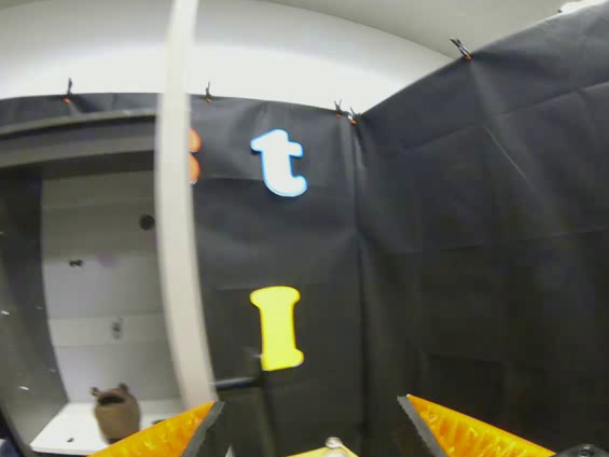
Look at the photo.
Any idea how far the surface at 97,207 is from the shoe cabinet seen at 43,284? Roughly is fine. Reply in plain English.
roughly 24 cm
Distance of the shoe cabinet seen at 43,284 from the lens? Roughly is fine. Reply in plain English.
I'd say 63 cm.
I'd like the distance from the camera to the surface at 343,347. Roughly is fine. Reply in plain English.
Roughly 108 cm.
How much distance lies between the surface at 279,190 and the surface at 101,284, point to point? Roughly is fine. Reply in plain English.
Around 62 cm, point to point.
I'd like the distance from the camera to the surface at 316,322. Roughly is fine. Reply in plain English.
Approximately 107 cm.
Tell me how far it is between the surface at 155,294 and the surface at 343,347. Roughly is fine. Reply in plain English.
I get 64 cm.
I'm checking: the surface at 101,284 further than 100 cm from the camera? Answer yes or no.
no
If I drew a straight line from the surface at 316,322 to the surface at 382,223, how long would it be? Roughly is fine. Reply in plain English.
They're about 41 cm apart.
